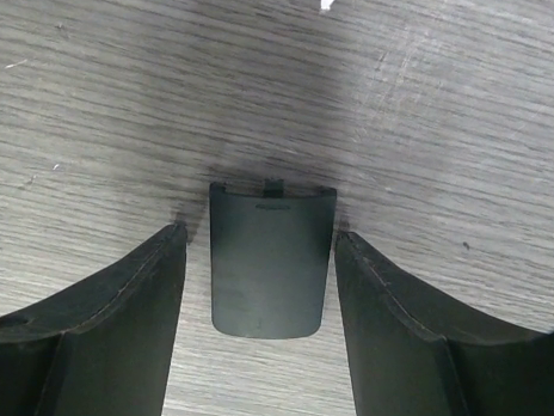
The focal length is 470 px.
**Question:** Is it more than 5 cm from the camera to the point at (171,313)? (yes/no)
**Answer:** Yes

**Question:** Has the point at (318,368) got more than 10 cm of space between it and the camera? (yes/no)
**Answer:** Yes

**Question:** What's the camera depth reading for the point at (25,263)?
**Answer:** The camera is 15.6 cm from the point at (25,263).

**Question:** Is the point at (93,178) or the point at (54,414) the nearer one?
**Answer:** The point at (54,414) is closer.

**Question:** Is the point at (108,112) less than 6.4 cm away from where the picture was taken? (yes/no)
**Answer:** No

